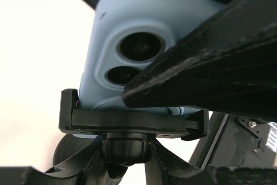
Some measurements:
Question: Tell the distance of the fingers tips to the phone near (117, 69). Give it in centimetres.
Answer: approximately 8.3 cm

